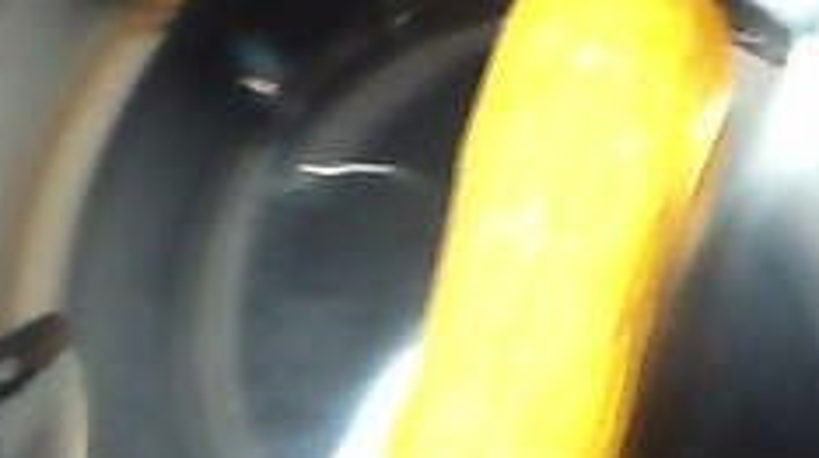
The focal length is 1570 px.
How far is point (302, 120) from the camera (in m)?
0.300
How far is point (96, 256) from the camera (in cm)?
27.8
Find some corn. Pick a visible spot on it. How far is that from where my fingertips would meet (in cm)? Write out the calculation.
Where the fingertips would meet: pixel (506, 355), depth ≈ 13.4 cm
Corn: pixel (600, 110), depth ≈ 24.9 cm
Ahead = object depth − fingertip depth = 24.9 − 13.4 = 11.5 cm
Right of the fingertips ≈ 1.5 cm
Down from the fingertips ≈ -1.7 cm
Straight-line distance = √(ahead² + right² + down²) = √(11.5² + 1.5² + (-1.7)²) = 11.7 cm
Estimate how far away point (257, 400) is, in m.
0.284
